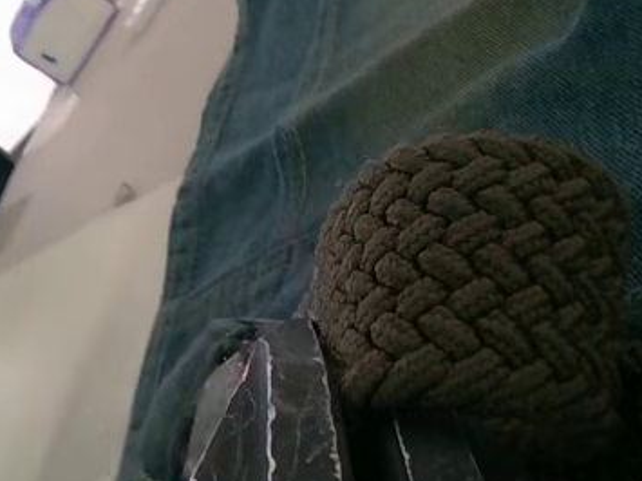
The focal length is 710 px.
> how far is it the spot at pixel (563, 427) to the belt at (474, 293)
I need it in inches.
Somewhere around 0.6 inches.
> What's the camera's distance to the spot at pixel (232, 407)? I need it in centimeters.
7.0 centimeters or so.
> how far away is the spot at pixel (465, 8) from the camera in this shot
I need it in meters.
Looks like 0.230 meters.
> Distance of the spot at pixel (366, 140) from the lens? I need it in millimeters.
Maybe 239 millimeters.
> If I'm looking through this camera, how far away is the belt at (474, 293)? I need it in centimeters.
7.2 centimeters or so.
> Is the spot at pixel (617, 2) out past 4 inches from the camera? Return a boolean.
True
